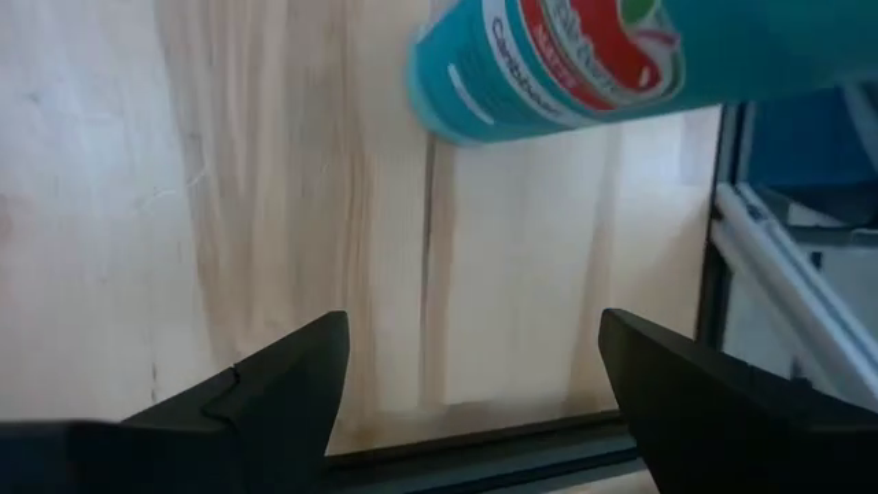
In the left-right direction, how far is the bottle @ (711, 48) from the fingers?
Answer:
right: 30 mm
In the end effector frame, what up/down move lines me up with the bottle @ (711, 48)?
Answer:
up: 61 mm
